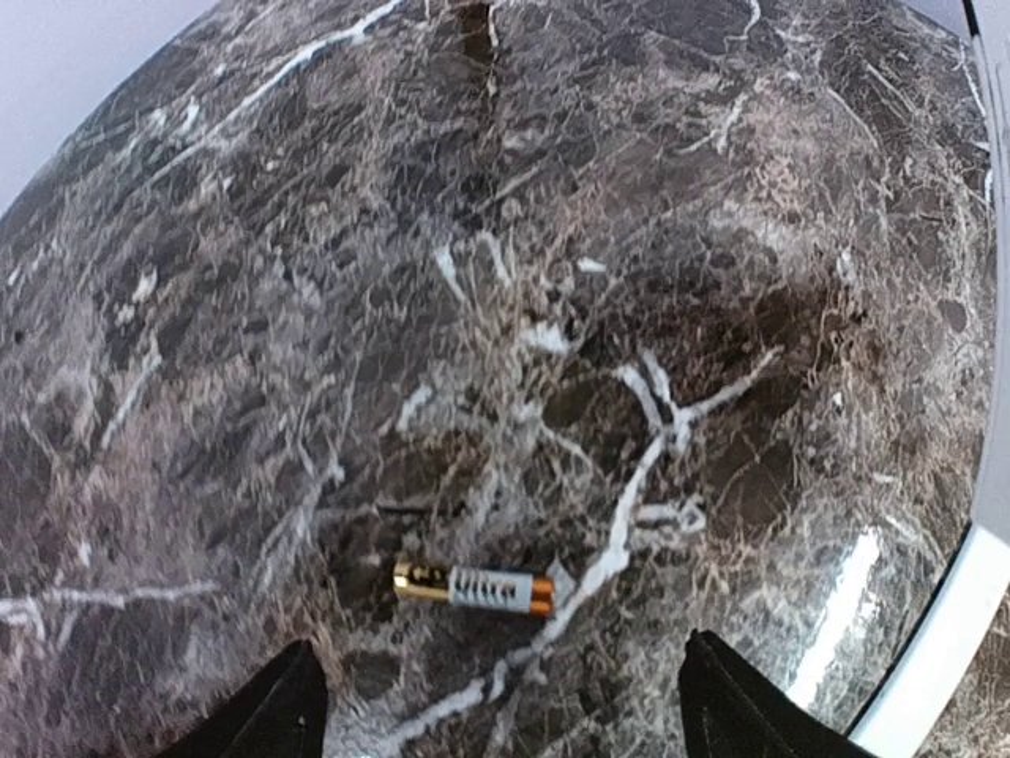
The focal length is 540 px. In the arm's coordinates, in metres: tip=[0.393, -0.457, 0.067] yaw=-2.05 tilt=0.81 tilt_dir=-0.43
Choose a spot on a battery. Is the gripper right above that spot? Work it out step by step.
Battery: at (475, 588)
Going straight down, the gripper lands at: (513, 645)
Error right in the picture ~ -0.010 m
Error up in the picture ~ 0.016 m
Picture right, in the arm's axes = (cos(yaw), sin(yaw)) = (cos(-2.05), sin(-2.05)) = (-0.461, -0.887)
Picture up, in the arm's axes = (-sin(yaw), cos(yaw)) = (0.887, -0.461)
Move = error right * picture right + error up * picture up = -0.010 * (-0.461, -0.887) + 0.016 * (0.887, -0.461) = (0.019, 0.001) m
Goal = tip + move = (0.393, -0.457) + (0.019, 0.001) = (0.412, -0.456) m
Distance to move = sqrt(0.019**2 + 0.001**2) = 0.019 m
Lined up (within 0.02 m)? 0.019 < 0.02, so yes
